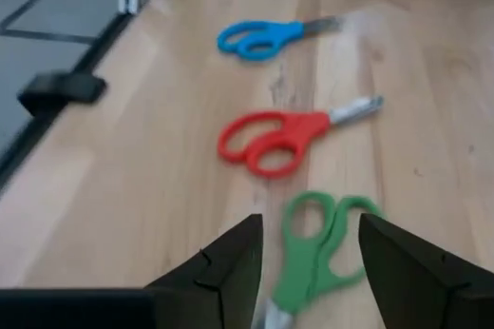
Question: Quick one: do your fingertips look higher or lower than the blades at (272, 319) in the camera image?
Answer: The fingertips are higher in the camera image.

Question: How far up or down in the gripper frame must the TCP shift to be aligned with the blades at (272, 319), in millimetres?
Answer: The gripper should go 48 mm down.

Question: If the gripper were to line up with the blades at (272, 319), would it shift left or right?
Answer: Going by the photo, left.

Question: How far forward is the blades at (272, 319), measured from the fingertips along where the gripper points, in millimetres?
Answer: 6 mm in the pointing direction.

